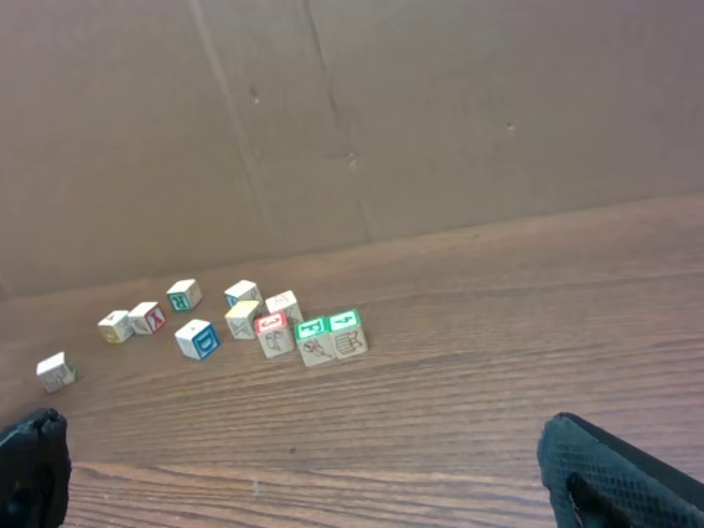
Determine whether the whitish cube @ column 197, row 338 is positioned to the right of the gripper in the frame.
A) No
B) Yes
A
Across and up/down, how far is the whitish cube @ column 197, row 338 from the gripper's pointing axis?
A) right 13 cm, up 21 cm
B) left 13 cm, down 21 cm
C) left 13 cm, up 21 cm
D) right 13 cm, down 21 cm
B
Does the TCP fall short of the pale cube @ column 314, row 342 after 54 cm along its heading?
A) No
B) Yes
A
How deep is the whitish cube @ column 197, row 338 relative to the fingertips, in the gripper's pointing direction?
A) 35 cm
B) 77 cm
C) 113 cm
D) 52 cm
A
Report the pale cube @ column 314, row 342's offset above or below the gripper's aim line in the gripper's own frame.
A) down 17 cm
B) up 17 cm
A
